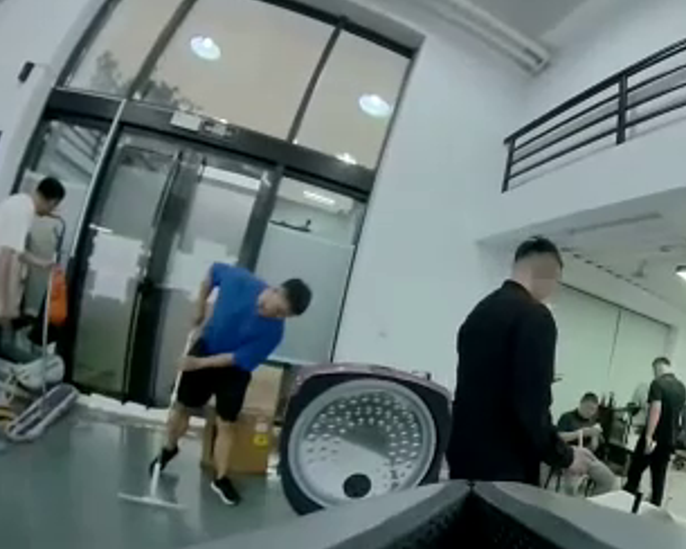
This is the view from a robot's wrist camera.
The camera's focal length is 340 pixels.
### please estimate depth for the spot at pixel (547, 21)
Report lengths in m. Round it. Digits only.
3.0

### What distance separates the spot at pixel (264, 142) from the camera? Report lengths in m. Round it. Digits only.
3.4

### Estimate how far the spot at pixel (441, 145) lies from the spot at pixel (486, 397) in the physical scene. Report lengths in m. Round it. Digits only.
3.1

